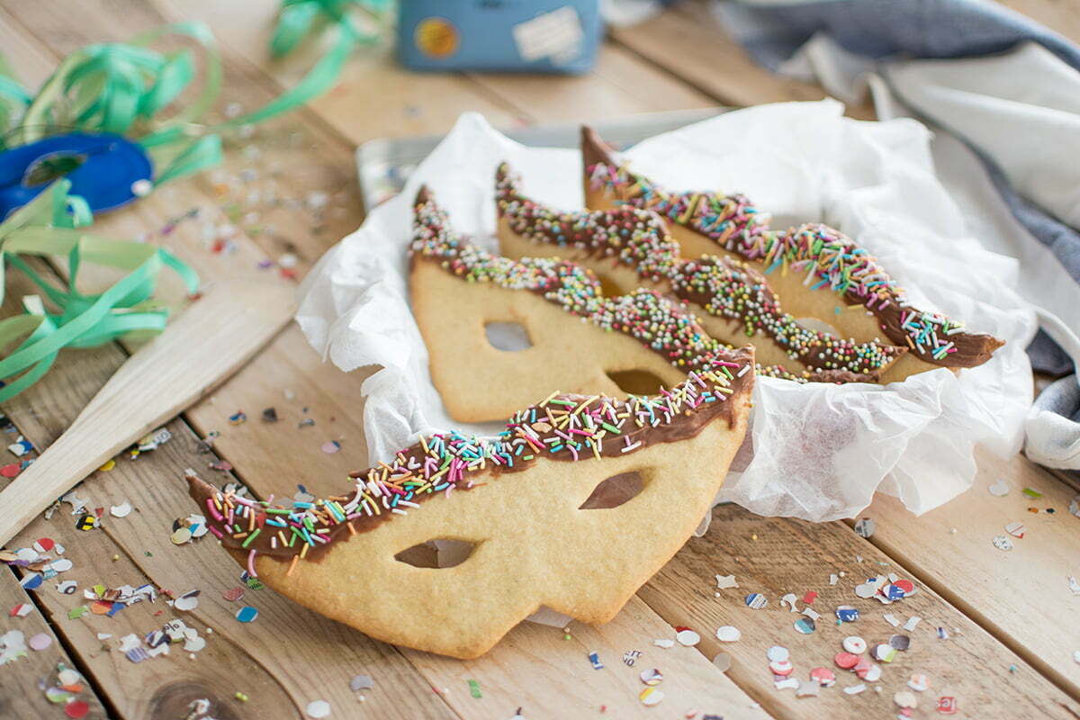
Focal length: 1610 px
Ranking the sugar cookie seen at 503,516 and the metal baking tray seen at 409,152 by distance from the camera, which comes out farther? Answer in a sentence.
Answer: The metal baking tray is the more distant one.
